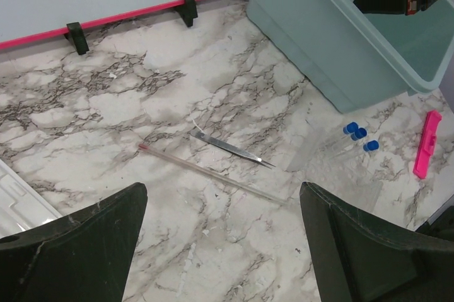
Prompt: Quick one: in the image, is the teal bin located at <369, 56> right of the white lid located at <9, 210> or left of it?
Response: right

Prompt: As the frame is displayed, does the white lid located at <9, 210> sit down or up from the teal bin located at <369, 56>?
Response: down

